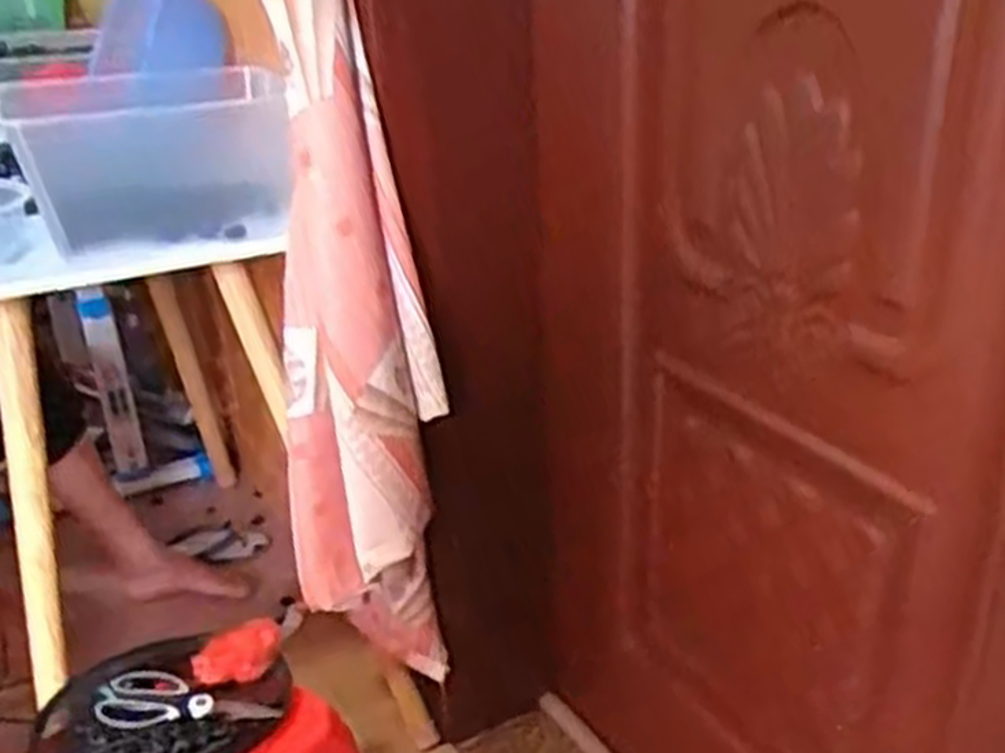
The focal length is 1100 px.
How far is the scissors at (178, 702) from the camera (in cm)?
117.3
